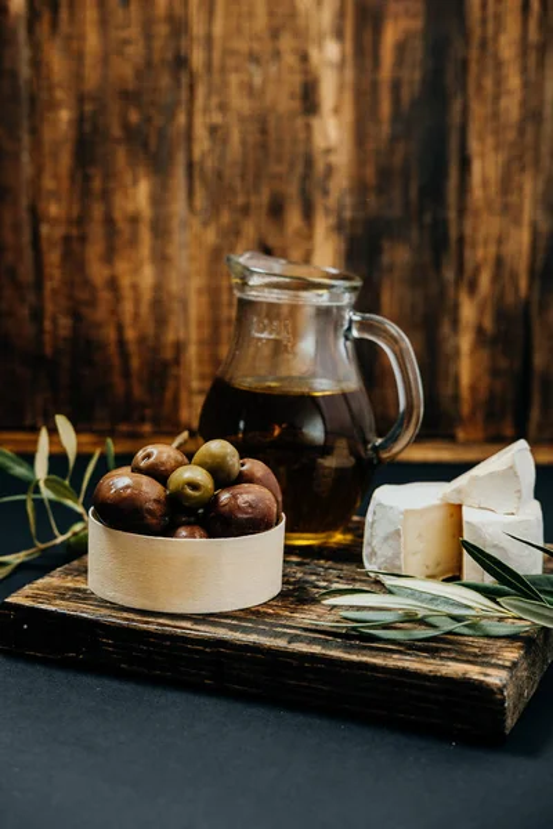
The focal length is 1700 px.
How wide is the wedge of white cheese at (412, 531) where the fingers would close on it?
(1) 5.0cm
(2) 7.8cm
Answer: 1
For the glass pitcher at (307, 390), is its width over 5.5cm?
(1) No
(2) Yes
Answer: 2
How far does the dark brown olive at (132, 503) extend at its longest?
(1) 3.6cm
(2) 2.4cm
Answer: 1
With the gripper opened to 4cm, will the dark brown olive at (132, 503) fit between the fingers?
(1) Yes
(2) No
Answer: 1
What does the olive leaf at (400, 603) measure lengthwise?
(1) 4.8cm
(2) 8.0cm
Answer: 2
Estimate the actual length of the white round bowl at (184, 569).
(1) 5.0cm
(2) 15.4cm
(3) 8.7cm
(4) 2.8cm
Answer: 3
